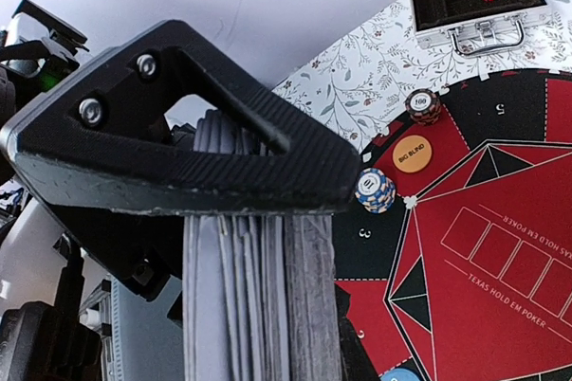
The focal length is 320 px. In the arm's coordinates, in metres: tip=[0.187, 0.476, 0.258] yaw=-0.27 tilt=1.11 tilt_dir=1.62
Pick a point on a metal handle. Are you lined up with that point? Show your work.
Metal handle: pixel (496, 48)
Where the gripper would land if lowered straight down: (309, 330)
Gap right in the picture ≈ 0.156 m
Gap up in the picture ≈ 0.314 m
Picture right, in the arm's axes = (cos(yaw), sin(yaw)) = (cos(-0.27), sin(-0.27)) = (0.964, -0.267)
Picture up, in the arm's axes = (-sin(yaw), cos(yaw)) = (0.267, 0.964)
Move = gap right × picture right + gap up × picture up = 0.156 × (0.964, -0.267) + 0.314 × (0.267, 0.964) = (0.234, 0.261) m
New position = tip + move = (0.187, 0.476) + (0.234, 0.261) = (0.421, 0.737) m
Length of the move = √(0.234² + 0.261²) = 0.351 m
Lined up (within 0.02 m)? 0.351 ≥ 0.02, so no
